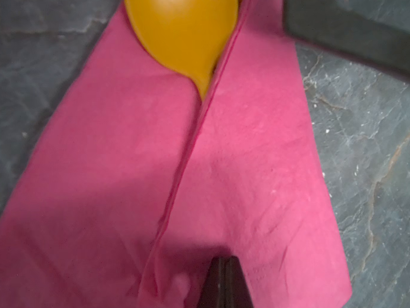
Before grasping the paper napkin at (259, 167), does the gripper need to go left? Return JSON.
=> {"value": false}
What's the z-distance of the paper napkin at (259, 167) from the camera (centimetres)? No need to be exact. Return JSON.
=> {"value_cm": 9}
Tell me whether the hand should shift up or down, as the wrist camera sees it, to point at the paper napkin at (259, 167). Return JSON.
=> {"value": "up"}
